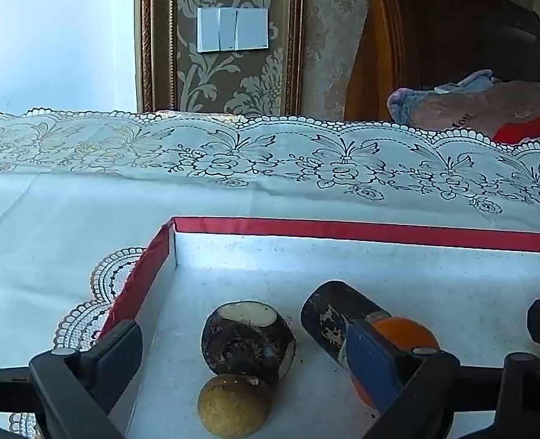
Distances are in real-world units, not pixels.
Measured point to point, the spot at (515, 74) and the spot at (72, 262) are 210.0 cm apart.
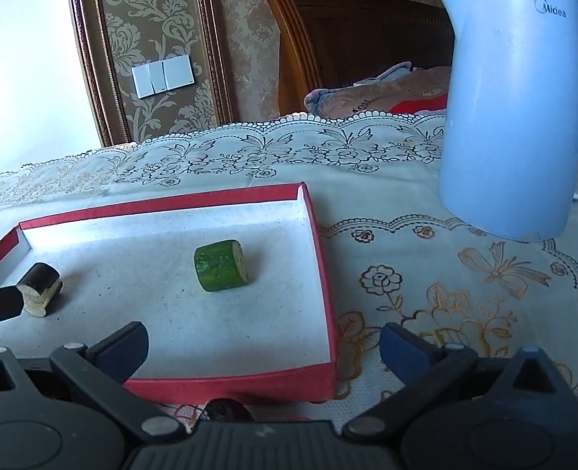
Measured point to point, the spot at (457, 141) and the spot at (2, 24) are 99.9 cm apart.
